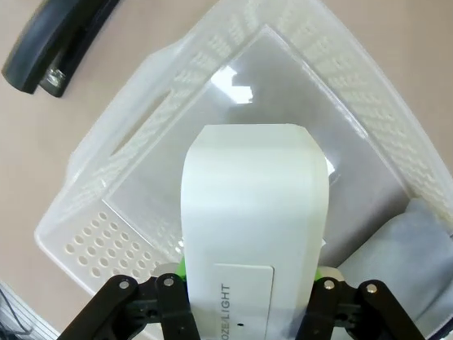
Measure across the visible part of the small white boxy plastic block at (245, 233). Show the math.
Physical size ≈ 4.1 cm
Endpoints: (183, 233), (323, 233)
Apparent size = 323 - 183 = 140 px
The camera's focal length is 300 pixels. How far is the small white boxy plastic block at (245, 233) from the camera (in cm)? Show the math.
Distance = focal length * physical size / apparent size = 300 * 4.1 / 140 = 8.8 cm
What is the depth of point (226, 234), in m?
0.08
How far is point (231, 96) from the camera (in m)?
0.20
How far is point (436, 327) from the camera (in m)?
0.14
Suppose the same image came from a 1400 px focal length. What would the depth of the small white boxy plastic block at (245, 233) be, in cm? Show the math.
Distance = focal length * physical size / apparent size = 1400 * 4.1 / 140 = 41.0 cm
